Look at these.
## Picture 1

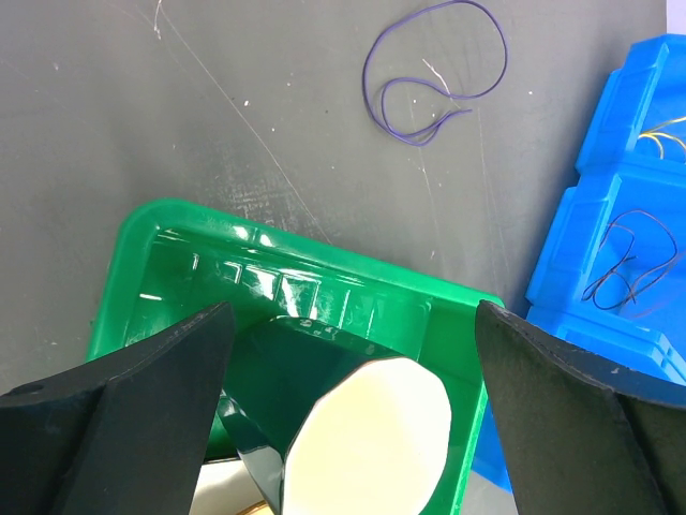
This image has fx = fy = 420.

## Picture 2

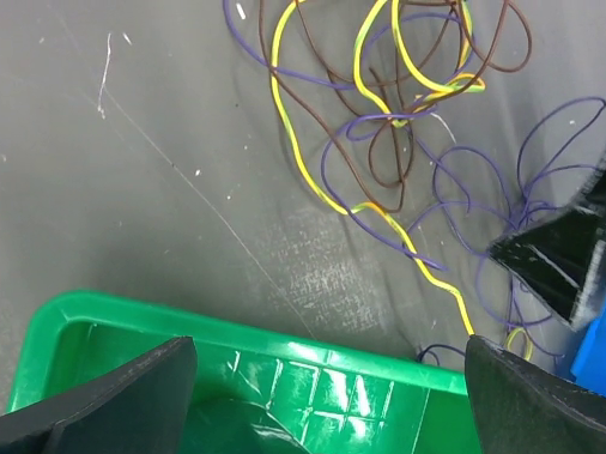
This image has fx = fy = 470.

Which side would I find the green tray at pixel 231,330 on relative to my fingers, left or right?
Left

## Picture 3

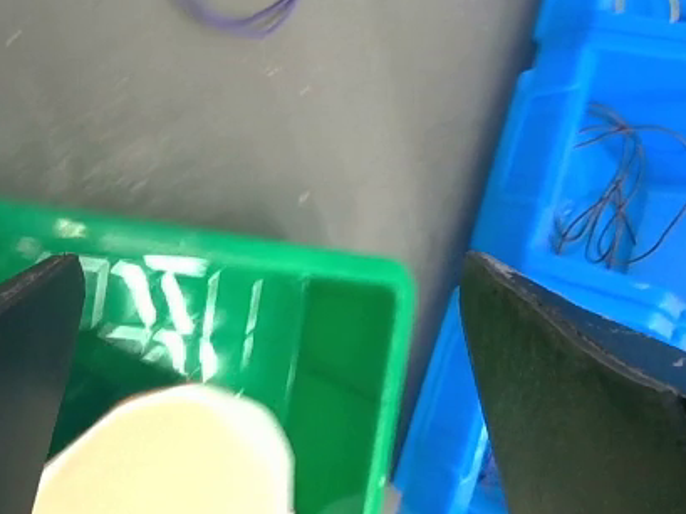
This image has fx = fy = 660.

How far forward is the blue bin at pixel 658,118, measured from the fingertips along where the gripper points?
23.6 centimetres

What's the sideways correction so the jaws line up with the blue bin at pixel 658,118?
Right by 26.2 centimetres

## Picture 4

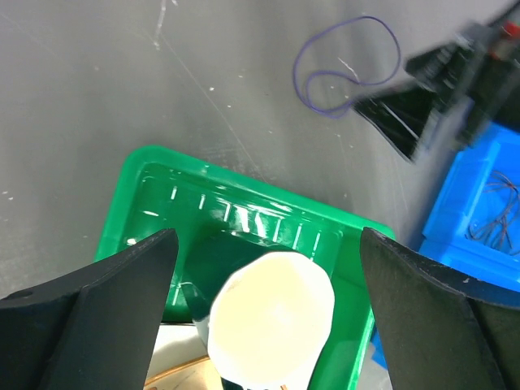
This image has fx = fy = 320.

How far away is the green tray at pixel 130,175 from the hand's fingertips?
9.9 centimetres

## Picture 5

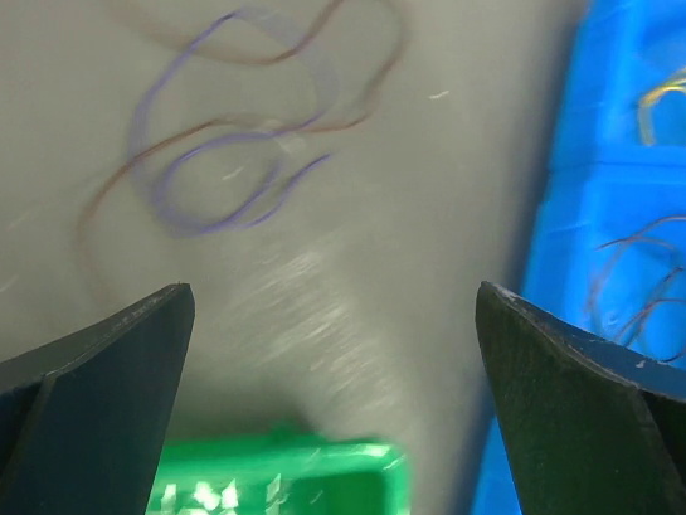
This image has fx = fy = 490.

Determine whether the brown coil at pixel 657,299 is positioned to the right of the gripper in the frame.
Yes

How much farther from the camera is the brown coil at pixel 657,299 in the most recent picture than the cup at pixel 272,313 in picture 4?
21.2 centimetres

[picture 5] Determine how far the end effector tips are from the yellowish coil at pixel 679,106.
42.4 centimetres

